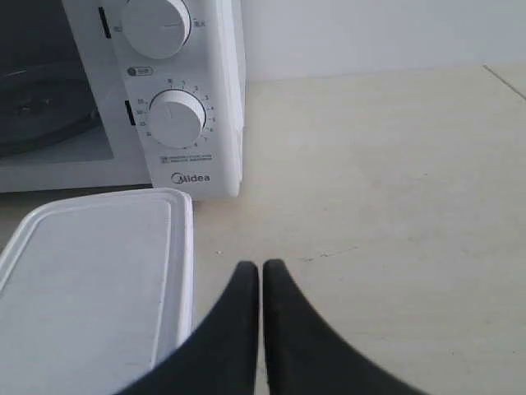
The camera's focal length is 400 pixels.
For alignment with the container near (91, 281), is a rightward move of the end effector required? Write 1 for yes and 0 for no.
0
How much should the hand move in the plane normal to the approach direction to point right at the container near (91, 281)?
11.1 centimeters to the left and 8.6 centimeters down
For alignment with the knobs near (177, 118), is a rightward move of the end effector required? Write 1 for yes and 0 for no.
0
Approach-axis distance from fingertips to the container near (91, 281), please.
13.2 centimeters
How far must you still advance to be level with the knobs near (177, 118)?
22.1 centimeters
